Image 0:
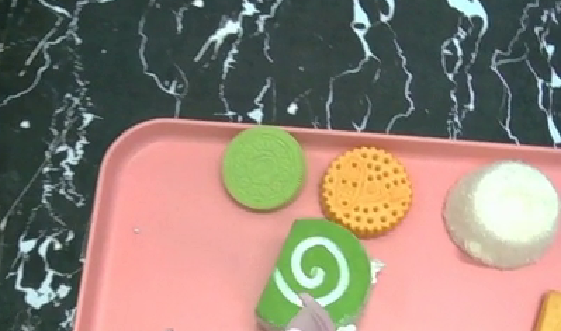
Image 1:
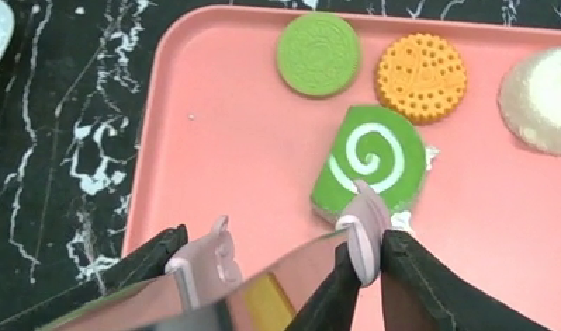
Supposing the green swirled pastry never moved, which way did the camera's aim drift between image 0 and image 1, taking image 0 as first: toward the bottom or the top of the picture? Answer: the bottom
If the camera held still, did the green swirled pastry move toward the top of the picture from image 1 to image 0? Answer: no
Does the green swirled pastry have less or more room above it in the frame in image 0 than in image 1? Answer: more
